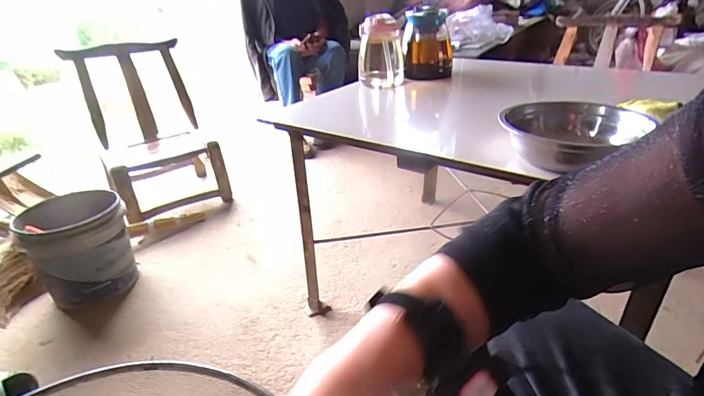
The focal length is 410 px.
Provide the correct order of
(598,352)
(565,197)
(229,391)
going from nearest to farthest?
(565,197), (598,352), (229,391)

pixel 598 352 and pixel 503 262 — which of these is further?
pixel 598 352

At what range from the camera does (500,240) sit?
318mm

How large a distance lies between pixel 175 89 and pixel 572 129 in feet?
5.019

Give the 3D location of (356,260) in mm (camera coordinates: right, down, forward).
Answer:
(14, 207, 1361)

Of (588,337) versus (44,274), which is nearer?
(588,337)

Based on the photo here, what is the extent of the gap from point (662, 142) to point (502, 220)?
0.382 ft

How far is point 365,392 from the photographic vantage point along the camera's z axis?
0.256m

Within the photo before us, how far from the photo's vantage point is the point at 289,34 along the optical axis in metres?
2.114

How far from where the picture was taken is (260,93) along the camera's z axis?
92.29 inches

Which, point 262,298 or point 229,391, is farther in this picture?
point 262,298

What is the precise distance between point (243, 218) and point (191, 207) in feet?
0.831

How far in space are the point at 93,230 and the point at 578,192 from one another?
1.166 meters

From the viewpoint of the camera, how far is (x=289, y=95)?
2.304m

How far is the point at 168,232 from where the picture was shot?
151.9 cm

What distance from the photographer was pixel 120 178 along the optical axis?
148.3cm

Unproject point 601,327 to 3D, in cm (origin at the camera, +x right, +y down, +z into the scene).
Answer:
(25.2, 13.1, 41.2)

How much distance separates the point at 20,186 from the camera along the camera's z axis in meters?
1.540

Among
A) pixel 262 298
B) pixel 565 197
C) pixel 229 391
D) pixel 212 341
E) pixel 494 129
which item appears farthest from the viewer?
pixel 494 129

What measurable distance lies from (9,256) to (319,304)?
0.956m

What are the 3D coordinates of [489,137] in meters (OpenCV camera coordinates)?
(0.522, -0.232, 1.550)

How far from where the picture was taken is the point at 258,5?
1972 millimetres

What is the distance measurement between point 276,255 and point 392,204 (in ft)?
1.887
